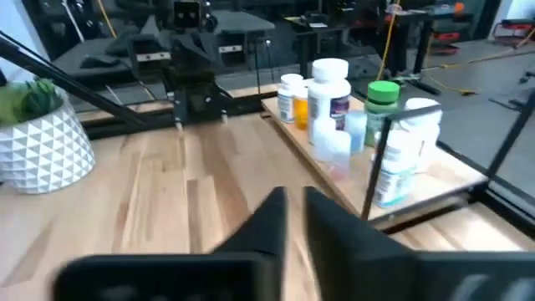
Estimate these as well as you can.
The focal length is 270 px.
Swiping on a touchscreen showing this image from the shelf plank at <450, 176> straight over to the wide white cap at <329, 68>, would the swipe go right or left?
left

If I tell a helper to swap the wide white cap at <329, 68> with the shelf plank at <450, 176>, in which direction would they carry the wide white cap at <329, 68> across the image, left or right?
right

If the green cap at <383, 90> were slid straight up to the top edge of the photo, would it still be in the left half?
no

